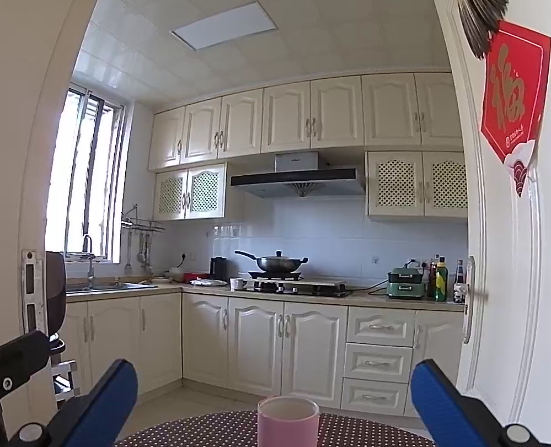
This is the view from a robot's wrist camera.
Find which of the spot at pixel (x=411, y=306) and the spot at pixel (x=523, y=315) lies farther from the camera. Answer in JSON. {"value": "spot at pixel (x=411, y=306)"}
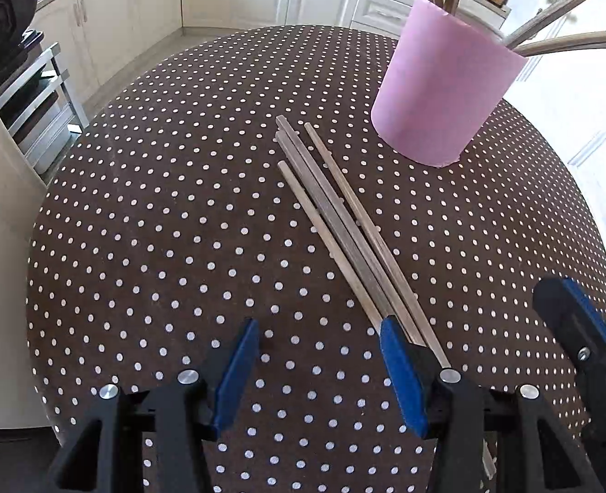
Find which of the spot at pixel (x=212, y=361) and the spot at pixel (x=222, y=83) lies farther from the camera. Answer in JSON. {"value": "spot at pixel (x=222, y=83)"}
